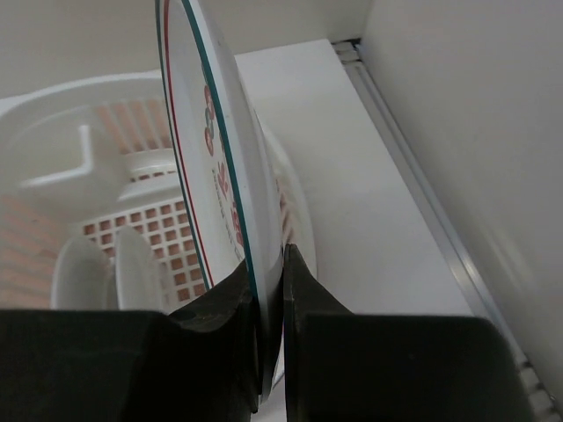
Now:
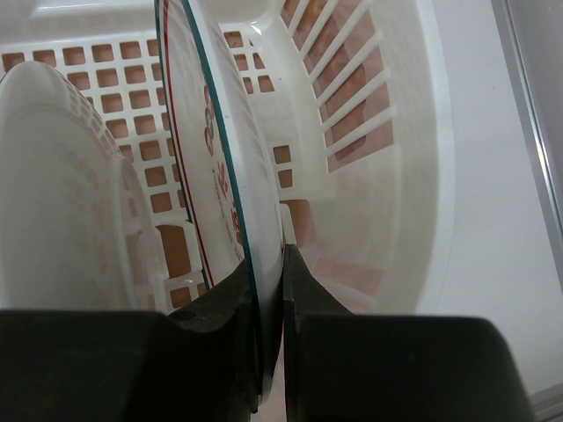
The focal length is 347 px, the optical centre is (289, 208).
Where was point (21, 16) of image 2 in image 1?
[111, 202]
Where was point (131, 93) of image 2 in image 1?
[166, 233]
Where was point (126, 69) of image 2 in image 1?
[163, 220]
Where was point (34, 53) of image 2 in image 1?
[115, 219]
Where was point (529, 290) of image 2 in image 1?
hidden
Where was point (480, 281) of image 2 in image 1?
hidden
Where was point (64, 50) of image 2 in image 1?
[130, 215]
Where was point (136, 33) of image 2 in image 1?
[169, 200]
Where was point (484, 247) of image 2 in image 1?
[410, 303]
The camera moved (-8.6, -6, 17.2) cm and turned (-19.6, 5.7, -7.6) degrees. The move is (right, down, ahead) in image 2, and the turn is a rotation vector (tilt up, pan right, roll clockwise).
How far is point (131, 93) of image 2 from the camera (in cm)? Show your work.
In image 1: (166, 233)
Lens distortion: small
With the camera's turn undone = (166, 233) rotated by (19.6, -5.7, 7.6) degrees = (125, 90)
Parallax in x = 125 - 131 = -6 px, too small to triangulate
Estimated depth ≈ 28.4 cm
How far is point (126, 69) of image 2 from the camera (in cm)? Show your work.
In image 1: (163, 220)
Lens distortion: small
With the camera's turn undone = (163, 220) rotated by (19.6, -5.7, 7.6) degrees = (121, 74)
Parallax in x = 121 - 126 = -5 px, too small to triangulate
Estimated depth ≈ 28.5 cm
